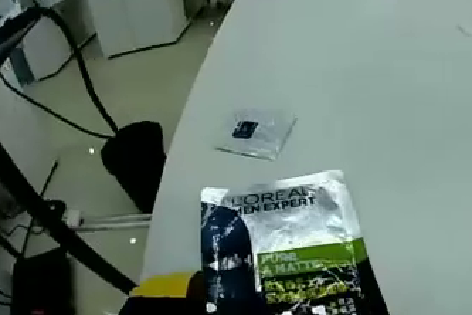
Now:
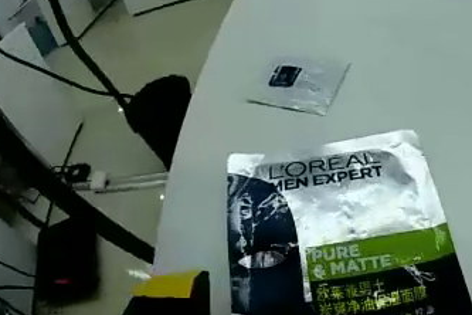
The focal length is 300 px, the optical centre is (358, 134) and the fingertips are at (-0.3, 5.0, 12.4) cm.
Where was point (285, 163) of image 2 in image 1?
[244, 196]
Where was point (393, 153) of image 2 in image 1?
[324, 188]
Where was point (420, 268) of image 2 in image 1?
[341, 270]
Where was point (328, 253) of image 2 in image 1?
[273, 258]
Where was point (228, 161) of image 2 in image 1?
[202, 193]
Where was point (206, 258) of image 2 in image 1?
[184, 264]
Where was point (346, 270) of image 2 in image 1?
[286, 270]
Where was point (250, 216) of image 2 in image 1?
[217, 233]
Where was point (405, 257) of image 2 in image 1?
[329, 261]
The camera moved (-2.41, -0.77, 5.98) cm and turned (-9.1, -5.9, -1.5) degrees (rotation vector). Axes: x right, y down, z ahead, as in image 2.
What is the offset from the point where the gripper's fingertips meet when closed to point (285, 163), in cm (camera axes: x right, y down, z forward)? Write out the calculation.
In image 1: (244, 196)
Lens distortion: too large to triangulate
Depth by eye ≈ 17.9 cm
Right of the camera = (x - centre x) * depth / focal length = (285 - 358) * 17.9 / 300 = -4.4 cm
Down from the camera = (y - centre y) * depth / focal length = (163 - 134) * 17.9 / 300 = 1.7 cm
From the fingertips = (right, down, depth) - fingertips = (-4.4, 1.7, 17.9) - (-0.3, 5.0, 12.4) = (-4.1, -3.3, 5.5) cm
Between the fingers? no
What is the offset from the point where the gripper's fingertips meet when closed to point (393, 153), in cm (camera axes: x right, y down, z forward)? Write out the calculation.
In image 1: (324, 188)
Lens distortion: small
Without the rotation = (324, 188) rotated by (9.1, 5.9, 1.5) degrees = (355, 139)
Disparity in x = 355 - 393 = -38 px
Pixels from centre = 355 - 358 = -3 px
Depth = (focal length * move right - pixels from centre * move ahead) / disparity = (300 * (-2.41) - (-3) * 5.98) / (-38) = (-723 - (-17.94)) / (-38) = -705.06 / (-38) = 18.6 cm
Right of the camera = (x - centre x) * depth / focal length = (393 - 358) * 18.6 / 300 = 2.2 cm
Down from the camera = (y - centre y) * depth / focal length = (153 - 134) * 18.6 / 300 = 1.2 cm
From the fingertips = (right, down, depth) - fingertips = (2.2, 1.2, 18.6) - (-0.3, 5.0, 12.4) = (2.5, -3.8, 6.2) cm
Between the fingers? no
